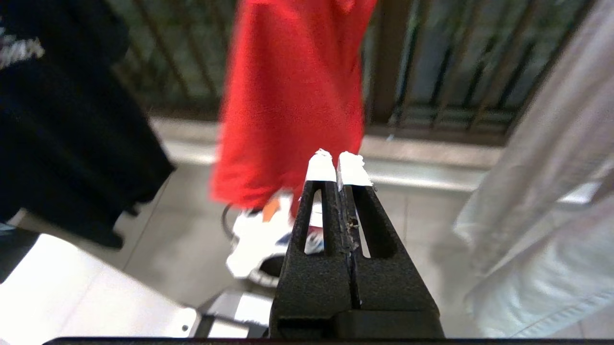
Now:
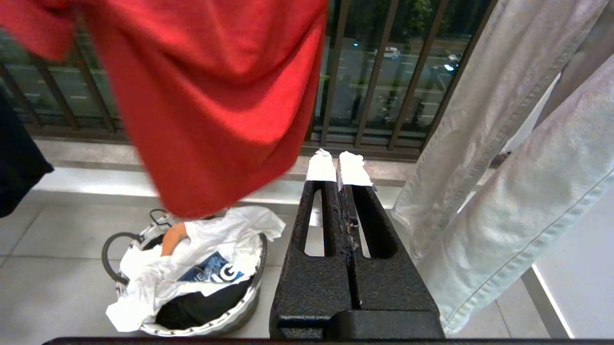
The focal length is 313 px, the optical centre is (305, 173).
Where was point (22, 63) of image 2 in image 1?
[159, 63]
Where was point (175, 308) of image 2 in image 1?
[273, 263]
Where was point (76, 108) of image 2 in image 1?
[194, 95]
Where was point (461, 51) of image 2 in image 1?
[558, 36]
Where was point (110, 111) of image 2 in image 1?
[220, 97]
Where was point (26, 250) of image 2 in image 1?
[167, 203]
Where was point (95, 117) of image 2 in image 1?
[208, 101]
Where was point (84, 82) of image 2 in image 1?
[200, 75]
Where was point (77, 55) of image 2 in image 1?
[196, 56]
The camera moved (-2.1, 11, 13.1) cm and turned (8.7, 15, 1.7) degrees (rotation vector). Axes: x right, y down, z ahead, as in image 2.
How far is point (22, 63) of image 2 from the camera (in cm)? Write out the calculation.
Same point in image 1: (159, 63)
Lens distortion: small
With the camera's turn undone = (159, 63) rotated by (-8.7, -15, -1.7) degrees = (49, 106)
Parallax in y = 106 − 63 = 43 px
Pixels from centre = 106 − 173 = -67 px
Depth = (focal length × move down − pixels from centre × move ahead) / parallax = (313 × 11 − (-67) × 13.1) / 43 = (3443 − (-877.7)) / 43 = 4320.7 / 43 = 100.5 cm
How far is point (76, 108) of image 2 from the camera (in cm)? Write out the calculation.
Same point in image 1: (194, 95)
Lens distortion: small
With the camera's turn undone = (194, 95) rotated by (-8.7, -15, -1.7) degrees = (92, 142)
Parallax in y = 142 − 108 = 34 px
Pixels from centre = 142 − 173 = -31 px
Depth = (focal length × move down − pixels from centre × move ahead) / parallax = (313 × 11 − (-31) × 13.1) / 34 = (3443 − (-406.1)) / 34 = 3849.1 / 34 = 113.2 cm
